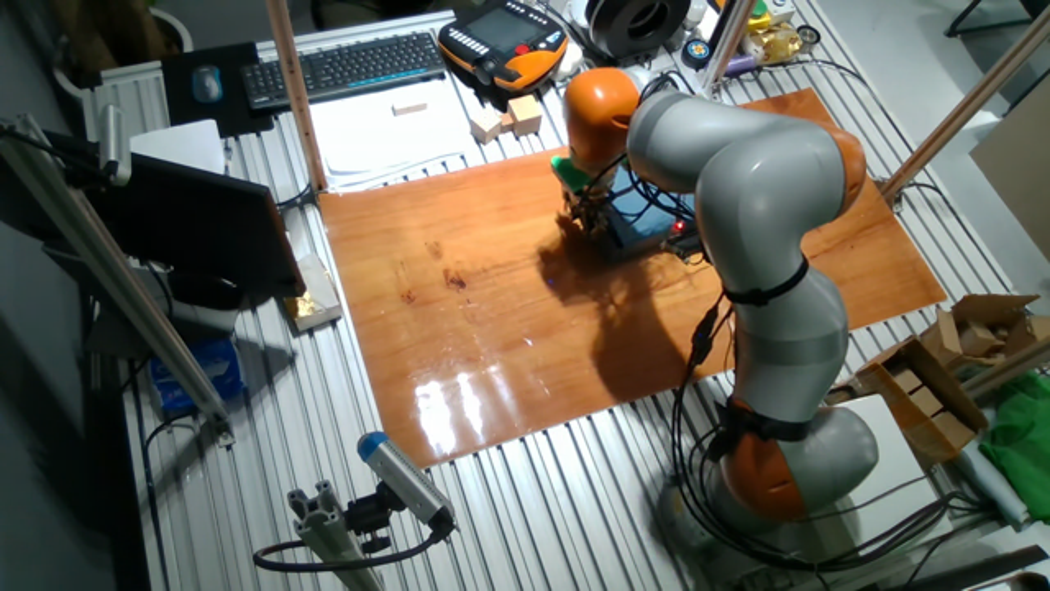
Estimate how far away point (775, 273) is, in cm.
86.3
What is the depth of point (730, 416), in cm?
98.6
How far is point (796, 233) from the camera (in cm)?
85.5
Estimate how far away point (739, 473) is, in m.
0.966
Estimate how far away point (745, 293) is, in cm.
89.9
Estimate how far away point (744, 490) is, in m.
0.964
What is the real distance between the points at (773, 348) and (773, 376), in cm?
3.7
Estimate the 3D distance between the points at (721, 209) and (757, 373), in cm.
23.2
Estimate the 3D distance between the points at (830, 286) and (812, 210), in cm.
11.2
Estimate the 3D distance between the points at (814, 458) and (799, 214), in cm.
32.2
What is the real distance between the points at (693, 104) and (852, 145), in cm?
21.9
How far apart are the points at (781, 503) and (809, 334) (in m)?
0.226
